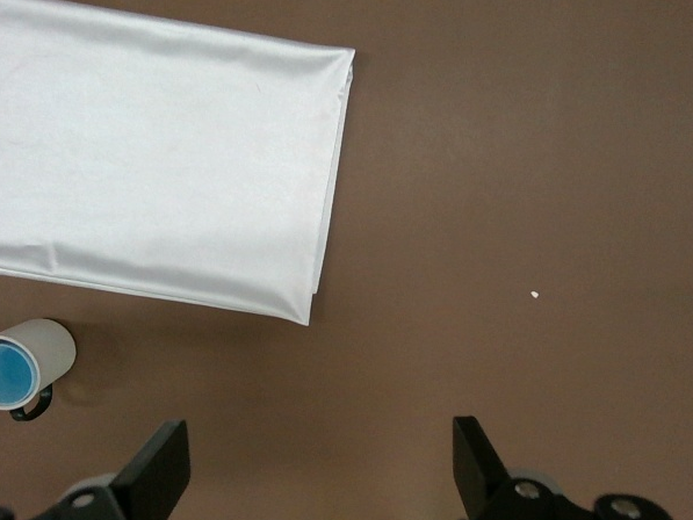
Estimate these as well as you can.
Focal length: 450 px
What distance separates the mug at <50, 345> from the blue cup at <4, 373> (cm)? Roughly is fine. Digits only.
5
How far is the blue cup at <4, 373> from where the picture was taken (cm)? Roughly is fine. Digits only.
54
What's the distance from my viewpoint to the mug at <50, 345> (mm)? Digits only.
569
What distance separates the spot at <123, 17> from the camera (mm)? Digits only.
546
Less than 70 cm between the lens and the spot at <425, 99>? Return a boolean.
true
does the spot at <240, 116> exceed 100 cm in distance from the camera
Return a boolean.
false
